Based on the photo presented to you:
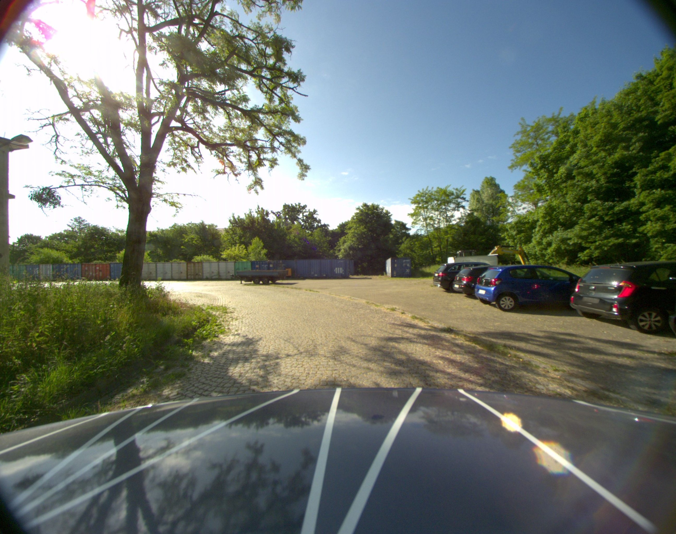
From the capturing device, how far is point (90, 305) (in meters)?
4.12

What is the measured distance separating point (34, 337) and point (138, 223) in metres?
5.24

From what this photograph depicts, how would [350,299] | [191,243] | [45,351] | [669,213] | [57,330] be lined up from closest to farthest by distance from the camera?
[45,351] < [57,330] < [350,299] < [669,213] < [191,243]

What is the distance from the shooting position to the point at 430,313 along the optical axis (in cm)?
840

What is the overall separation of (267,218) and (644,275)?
53.9 metres

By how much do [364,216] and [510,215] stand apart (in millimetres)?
23215

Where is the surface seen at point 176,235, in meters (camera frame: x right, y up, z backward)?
(-39.49, 8.40, -57.76)

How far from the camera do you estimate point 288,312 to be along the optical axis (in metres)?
9.10

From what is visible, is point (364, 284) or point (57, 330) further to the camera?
point (364, 284)

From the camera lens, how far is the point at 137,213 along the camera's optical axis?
720cm

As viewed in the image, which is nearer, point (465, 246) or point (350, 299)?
point (350, 299)

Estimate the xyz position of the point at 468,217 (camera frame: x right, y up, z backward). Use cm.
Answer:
(2196, 893, -4041)

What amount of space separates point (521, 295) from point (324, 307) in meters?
6.86

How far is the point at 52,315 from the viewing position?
149 inches

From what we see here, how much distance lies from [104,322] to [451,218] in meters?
45.6

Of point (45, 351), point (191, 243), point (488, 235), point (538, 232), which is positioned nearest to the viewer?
point (45, 351)

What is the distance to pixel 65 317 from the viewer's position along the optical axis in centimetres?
383

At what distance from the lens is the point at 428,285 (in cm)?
1917

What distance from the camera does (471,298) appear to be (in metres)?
11.3

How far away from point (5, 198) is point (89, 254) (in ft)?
228

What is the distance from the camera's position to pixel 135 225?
717cm

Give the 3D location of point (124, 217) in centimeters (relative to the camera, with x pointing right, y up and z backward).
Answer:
(-644, 155, -712)

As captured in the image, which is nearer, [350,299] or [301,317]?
[301,317]
